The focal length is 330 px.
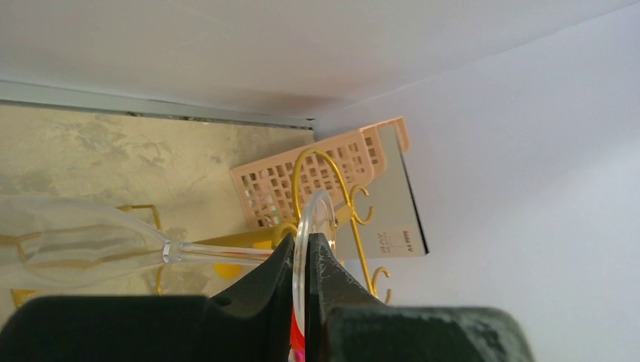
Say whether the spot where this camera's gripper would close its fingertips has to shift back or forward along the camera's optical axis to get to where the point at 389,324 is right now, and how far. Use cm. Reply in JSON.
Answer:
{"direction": "back", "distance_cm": 11.5}

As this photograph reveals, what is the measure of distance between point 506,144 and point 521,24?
0.932ft

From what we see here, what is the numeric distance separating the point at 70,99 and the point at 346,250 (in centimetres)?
51.0

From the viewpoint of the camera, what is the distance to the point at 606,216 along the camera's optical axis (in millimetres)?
709

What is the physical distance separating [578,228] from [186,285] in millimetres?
828

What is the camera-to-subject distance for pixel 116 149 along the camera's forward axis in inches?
17.31

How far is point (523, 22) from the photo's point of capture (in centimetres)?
58.5

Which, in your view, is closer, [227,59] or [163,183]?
[227,59]

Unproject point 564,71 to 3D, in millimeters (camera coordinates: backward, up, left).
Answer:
(-723, 255, -540)

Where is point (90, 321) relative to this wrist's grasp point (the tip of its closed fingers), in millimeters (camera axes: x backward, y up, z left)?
(115, 11, 16)

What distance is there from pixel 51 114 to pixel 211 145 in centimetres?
24.5

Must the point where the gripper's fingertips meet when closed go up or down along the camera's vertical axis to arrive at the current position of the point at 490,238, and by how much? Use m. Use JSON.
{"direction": "down", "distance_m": 0.113}

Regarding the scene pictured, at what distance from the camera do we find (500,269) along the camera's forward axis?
811 millimetres

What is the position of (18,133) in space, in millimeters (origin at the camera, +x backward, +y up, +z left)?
(-350, 55, 334)

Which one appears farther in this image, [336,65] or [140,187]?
[336,65]

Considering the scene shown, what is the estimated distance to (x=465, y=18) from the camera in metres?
0.504

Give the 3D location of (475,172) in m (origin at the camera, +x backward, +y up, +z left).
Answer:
(-0.818, 0.030, -0.383)

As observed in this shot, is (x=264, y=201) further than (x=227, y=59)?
Yes

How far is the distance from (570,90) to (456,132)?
9.86 inches

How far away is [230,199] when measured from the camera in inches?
23.95

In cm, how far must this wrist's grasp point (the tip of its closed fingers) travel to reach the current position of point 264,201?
48.9

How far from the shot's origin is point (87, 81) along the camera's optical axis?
40.1 cm

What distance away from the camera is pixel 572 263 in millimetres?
743

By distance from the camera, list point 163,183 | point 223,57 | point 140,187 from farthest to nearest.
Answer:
point 163,183, point 140,187, point 223,57

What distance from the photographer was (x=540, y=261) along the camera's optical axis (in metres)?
0.771

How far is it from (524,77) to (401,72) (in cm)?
30.3

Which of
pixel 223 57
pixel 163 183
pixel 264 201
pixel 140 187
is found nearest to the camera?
pixel 223 57
